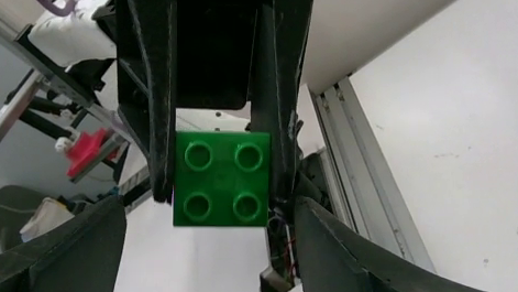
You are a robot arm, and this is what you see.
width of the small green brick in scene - 0.030 metres
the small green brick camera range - 0.141 metres
